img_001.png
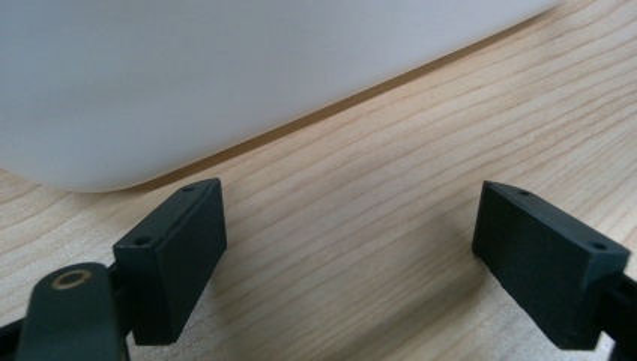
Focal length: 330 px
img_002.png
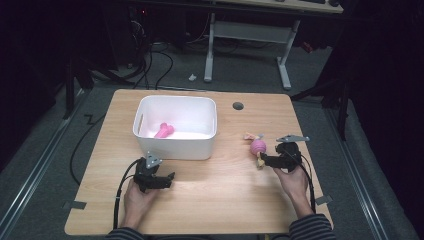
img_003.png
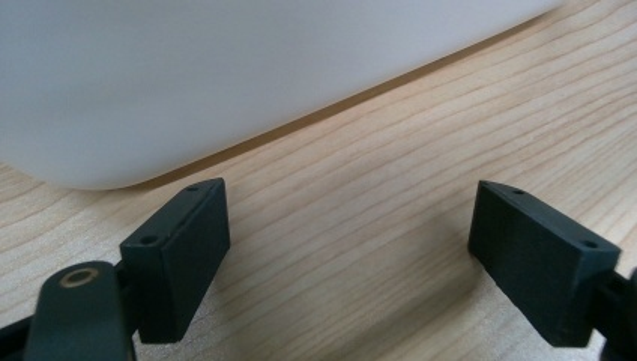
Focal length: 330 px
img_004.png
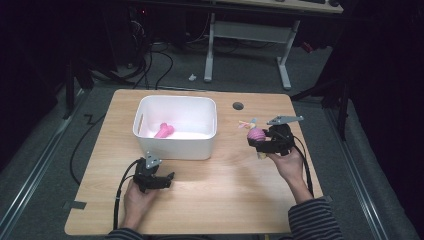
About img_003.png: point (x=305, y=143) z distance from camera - 123 millimetres
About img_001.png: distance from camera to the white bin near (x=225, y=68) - 83 millimetres
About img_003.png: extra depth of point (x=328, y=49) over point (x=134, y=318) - 33 millimetres
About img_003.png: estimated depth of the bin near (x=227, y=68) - 84 millimetres
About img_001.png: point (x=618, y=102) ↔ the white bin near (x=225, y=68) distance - 154 millimetres
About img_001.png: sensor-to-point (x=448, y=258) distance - 102 millimetres
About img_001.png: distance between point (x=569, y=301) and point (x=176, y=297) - 76 millimetres
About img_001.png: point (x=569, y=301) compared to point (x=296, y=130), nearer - point (x=569, y=301)
